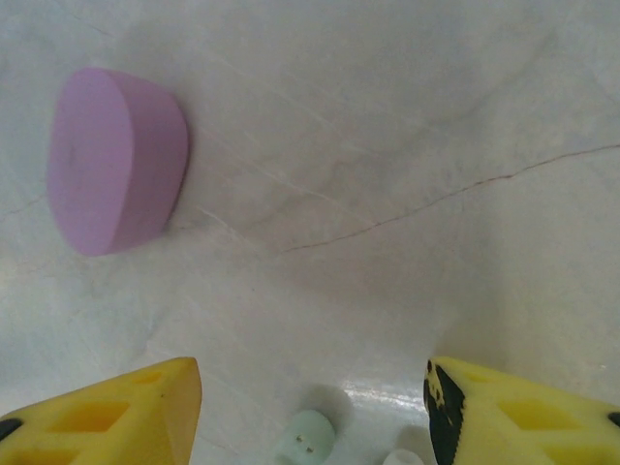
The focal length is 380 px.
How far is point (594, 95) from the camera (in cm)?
7.0
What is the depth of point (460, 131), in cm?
8.2
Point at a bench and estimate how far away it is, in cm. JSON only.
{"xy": [388, 145], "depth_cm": 9.1}
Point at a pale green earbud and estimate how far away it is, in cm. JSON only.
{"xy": [305, 436], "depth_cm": 10.7}
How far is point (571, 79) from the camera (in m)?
0.07
